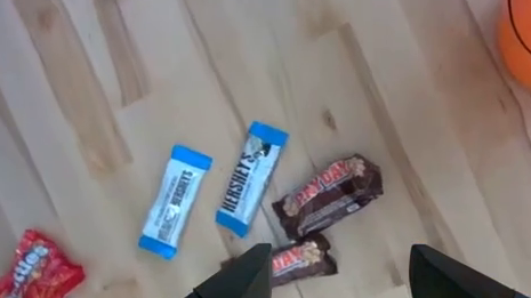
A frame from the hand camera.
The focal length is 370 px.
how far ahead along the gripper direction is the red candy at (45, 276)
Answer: 17.8 cm
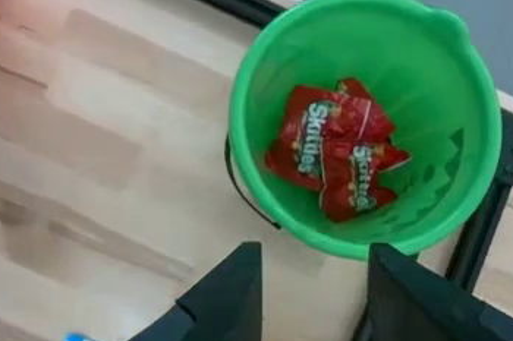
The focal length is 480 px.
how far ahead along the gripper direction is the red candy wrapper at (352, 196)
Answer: 24.8 cm
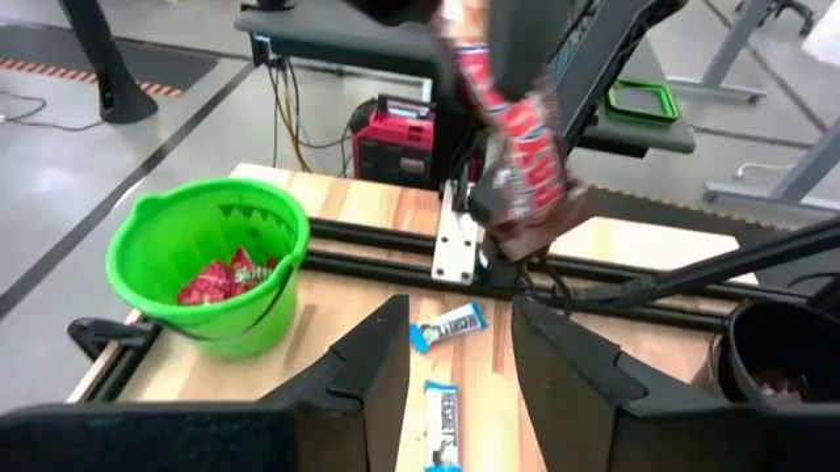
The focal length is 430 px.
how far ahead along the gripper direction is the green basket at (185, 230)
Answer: 31.5 cm
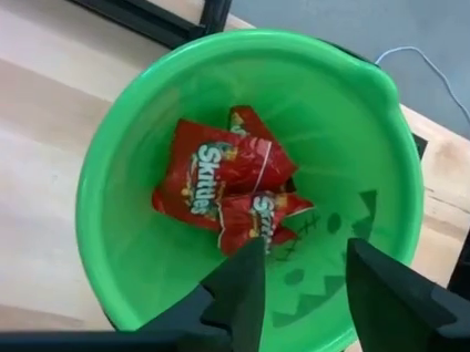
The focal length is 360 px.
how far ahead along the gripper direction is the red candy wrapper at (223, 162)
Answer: 13.5 cm
